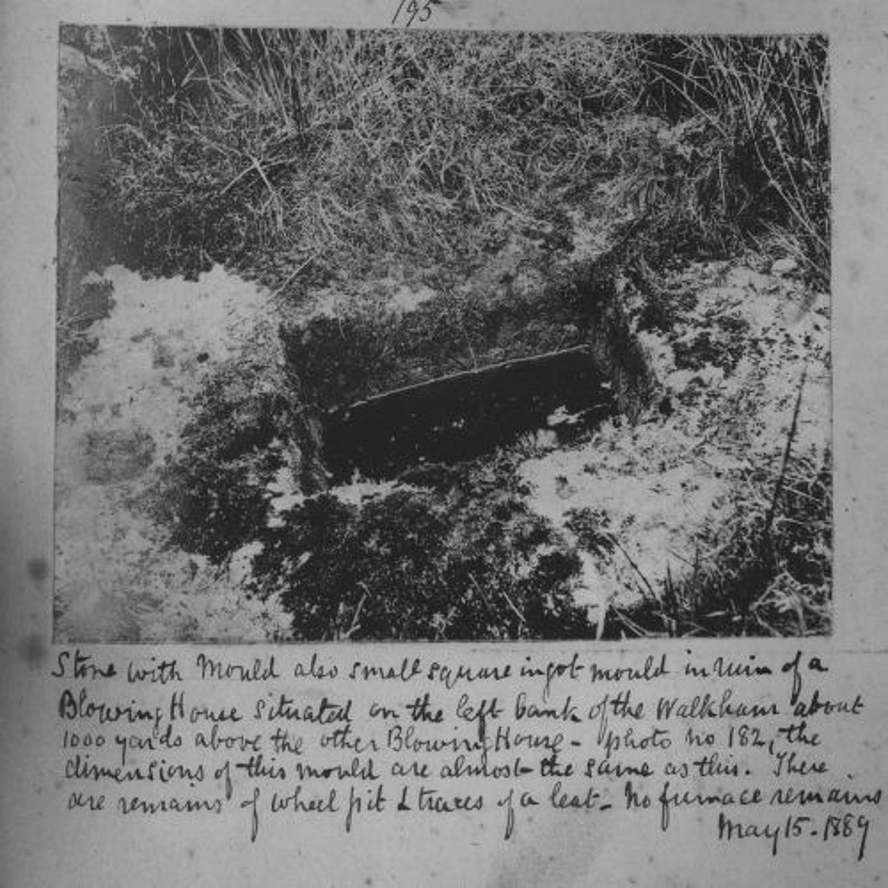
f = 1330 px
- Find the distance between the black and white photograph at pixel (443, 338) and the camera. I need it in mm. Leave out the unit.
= 259
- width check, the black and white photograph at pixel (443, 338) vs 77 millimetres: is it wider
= Yes
